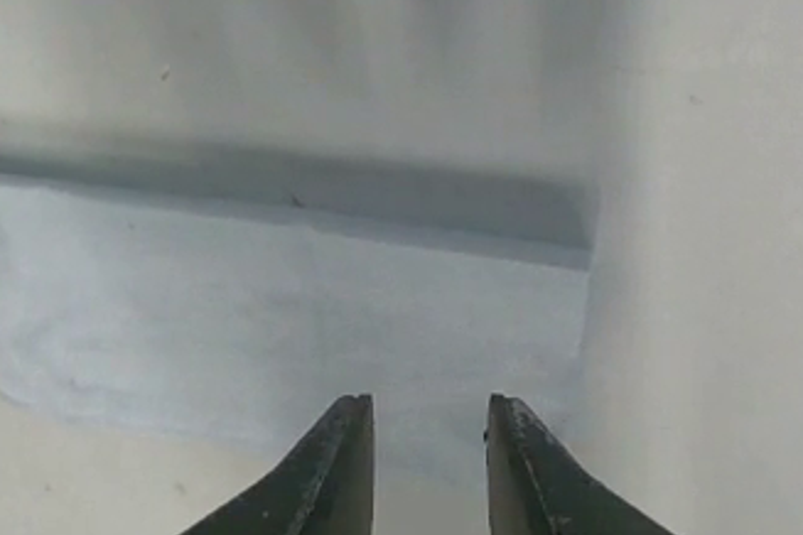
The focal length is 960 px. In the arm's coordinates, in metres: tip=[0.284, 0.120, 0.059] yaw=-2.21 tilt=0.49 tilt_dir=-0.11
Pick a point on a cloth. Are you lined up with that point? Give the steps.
Cloth: at (254, 300)
Where the gripper would land: (488, 295)
Offset right in the picture ~ -0.049 m
Offset up in the picture ~ -0.006 m
Picture right, in the arm's axes = (cos(yaw), sin(yaw)) = (cos(-2.21), sin(-2.21)) = (-0.597, -0.803)
Picture up, in the arm's axes = (-sin(yaw), cos(yaw)) = (0.803, -0.597)
Move = offset right * picture right + offset up * picture up = -0.049 * (-0.597, -0.803) + (-0.006) * (0.803, -0.597) = (0.024, 0.043) m
New position = tip + move = (0.284, 0.120) + (0.024, 0.043) = (0.308, 0.163) m
Distance to move = sqrt(0.024**2 + 0.043**2) = 0.049 m
Lined up (within 0.02 m)? 0.049 >= 0.02, so no
